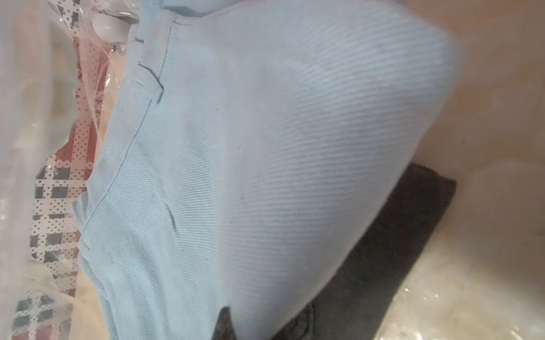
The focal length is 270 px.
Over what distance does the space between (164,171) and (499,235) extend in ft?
0.58

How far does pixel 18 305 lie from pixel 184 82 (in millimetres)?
547

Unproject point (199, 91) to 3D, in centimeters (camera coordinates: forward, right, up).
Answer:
(16.2, -4.5, 4.5)

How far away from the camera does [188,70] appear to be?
0.17 metres

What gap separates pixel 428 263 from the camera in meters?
0.13

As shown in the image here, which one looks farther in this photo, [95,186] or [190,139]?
[95,186]

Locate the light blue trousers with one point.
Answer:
(255, 144)

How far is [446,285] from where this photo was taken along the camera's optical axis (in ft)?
0.40

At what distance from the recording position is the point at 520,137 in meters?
0.11

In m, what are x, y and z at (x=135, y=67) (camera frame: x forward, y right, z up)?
(0.217, -0.114, 0.079)

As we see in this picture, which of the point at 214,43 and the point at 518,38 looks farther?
the point at 214,43

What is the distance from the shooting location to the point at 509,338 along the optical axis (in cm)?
11.0

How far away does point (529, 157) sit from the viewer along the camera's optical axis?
0.11 m

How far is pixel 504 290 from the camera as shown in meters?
0.11

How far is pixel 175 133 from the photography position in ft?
0.58

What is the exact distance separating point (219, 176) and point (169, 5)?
145 mm

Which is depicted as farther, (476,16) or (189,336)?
(189,336)

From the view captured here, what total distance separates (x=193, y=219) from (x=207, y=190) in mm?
23
